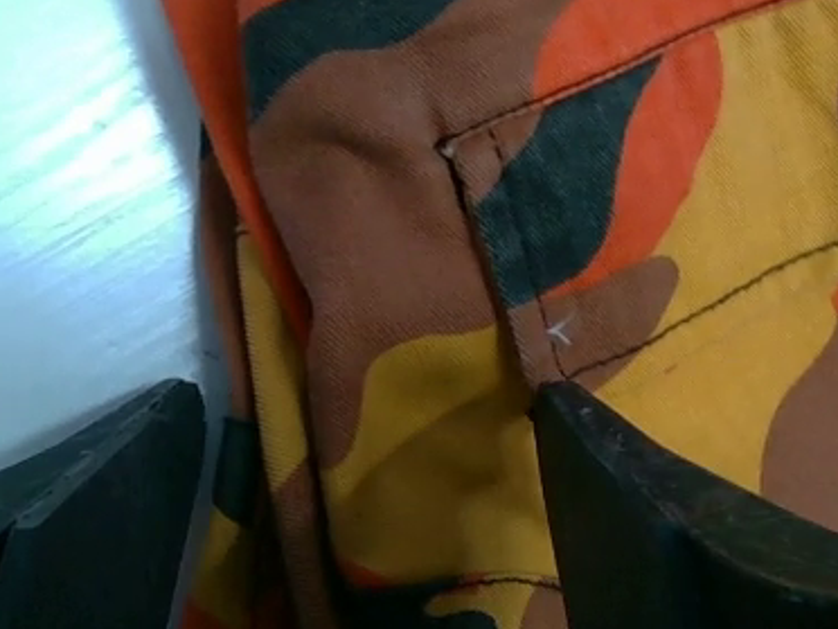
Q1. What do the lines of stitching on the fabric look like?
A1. They are thin, dark lines of thread running along the seams and folded edges.

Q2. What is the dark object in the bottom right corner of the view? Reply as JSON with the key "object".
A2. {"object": "gripper finger"}

Q3. What's the camera depth reading for the camouflage cloth seen at (683, 84)?
A3. About 14.6 centimeters

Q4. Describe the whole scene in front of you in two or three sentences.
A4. A piece of patterned fabric with stitched seams fills most of the view, lying beside a shiny, pale surface on the left. Two dark gripper fingers reach in from the bottom of the picture, one on each side.

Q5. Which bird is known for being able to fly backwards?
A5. The hummingbird

Q6. What's the horizontal offset of the camouflage cloth seen at (683, 84) from the tool tip in this view?
A6. Right by 5.4 centimeters

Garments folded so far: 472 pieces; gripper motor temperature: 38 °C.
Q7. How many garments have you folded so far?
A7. 472 pieces

